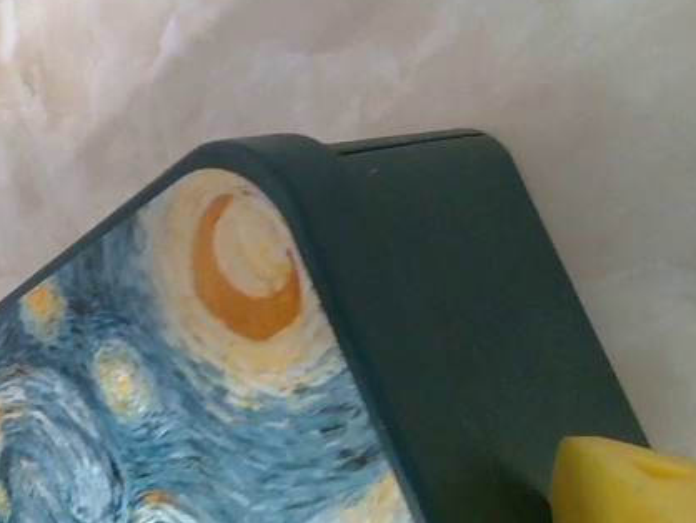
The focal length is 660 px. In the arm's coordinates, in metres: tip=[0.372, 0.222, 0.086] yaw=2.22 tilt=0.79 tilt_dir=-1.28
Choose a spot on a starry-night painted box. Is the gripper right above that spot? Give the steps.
Starry-night painted box: at (290, 392)
Spot straight below the gripper: (264, 471)
Offset right in the image ≈ 0.006 m
Offset up in the image ≈ 0.014 m
Image right, in the arm's axes = (cos(yaw), sin(yaw)) = (cos(2.22), sin(2.22)) = (-0.605, 0.797)
Image up, in the arm's axes = (-sin(yaw), cos(yaw)) = (-0.797, -0.605)
Move = offset right * image right + offset up * image up = 0.006 * (-0.605, 0.797) + 0.014 * (-0.797, -0.605) = (-0.015, -0.004) m
Goal = tip + move = (0.372, 0.222) + (-0.015, -0.004) = (0.357, 0.218) m
Distance to move = sqrt((-0.015)^2 + (-0.004)^2) = 0.016 m
Lined up (within 0.02 m)? 0.016 < 0.02, so yes
